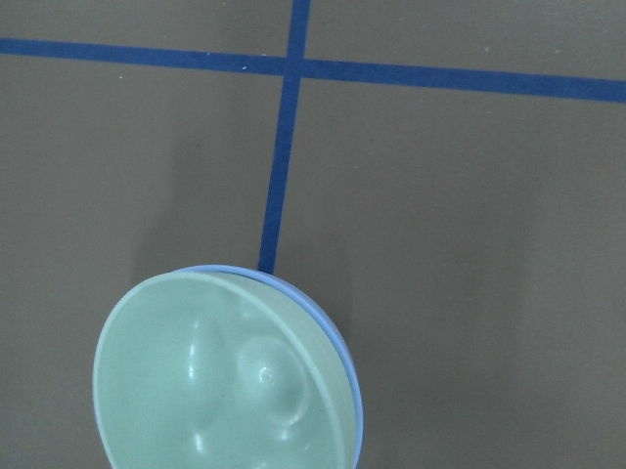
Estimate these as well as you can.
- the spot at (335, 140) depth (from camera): 244 millimetres
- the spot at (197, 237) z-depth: 267 millimetres
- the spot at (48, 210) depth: 291 millimetres
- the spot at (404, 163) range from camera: 237 millimetres
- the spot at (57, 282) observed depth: 292 millimetres
